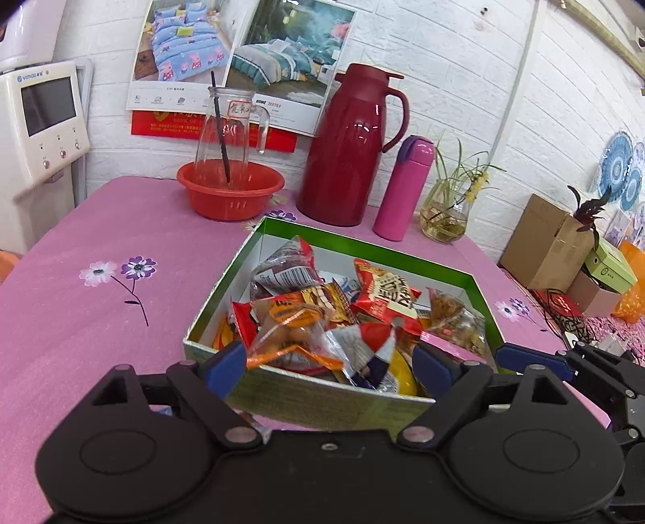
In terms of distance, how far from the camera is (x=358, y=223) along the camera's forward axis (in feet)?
1.909

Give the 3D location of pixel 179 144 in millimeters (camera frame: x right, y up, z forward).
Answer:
(-313, 274, 523)

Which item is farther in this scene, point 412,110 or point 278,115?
point 412,110

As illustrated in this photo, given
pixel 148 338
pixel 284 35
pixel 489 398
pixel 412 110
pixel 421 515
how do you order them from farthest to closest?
pixel 412 110 → pixel 284 35 → pixel 148 338 → pixel 489 398 → pixel 421 515

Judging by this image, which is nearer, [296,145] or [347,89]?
[347,89]

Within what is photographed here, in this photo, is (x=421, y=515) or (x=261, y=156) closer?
(x=421, y=515)

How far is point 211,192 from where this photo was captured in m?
0.399

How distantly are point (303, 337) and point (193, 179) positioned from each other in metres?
0.384

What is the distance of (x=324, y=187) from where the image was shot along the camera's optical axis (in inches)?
20.61

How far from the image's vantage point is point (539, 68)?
0.497 m

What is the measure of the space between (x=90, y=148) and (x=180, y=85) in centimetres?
27.0

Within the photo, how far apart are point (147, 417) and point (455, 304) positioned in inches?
11.04

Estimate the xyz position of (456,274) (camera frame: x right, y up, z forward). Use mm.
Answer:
(164, 2, 367)

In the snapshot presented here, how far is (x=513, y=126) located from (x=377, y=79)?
1.394ft

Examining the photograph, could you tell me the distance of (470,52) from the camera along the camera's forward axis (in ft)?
1.580

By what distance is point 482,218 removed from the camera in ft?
2.482

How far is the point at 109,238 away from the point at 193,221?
5.56 inches

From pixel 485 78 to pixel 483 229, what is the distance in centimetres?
42.7

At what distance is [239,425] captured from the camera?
60 mm

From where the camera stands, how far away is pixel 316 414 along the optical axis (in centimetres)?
20.8

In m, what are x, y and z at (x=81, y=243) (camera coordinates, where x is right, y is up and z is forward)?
(-0.355, 0.047, 0.317)

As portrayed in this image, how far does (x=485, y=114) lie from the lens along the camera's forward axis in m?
0.578

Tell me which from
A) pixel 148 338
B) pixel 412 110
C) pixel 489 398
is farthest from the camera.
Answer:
pixel 412 110
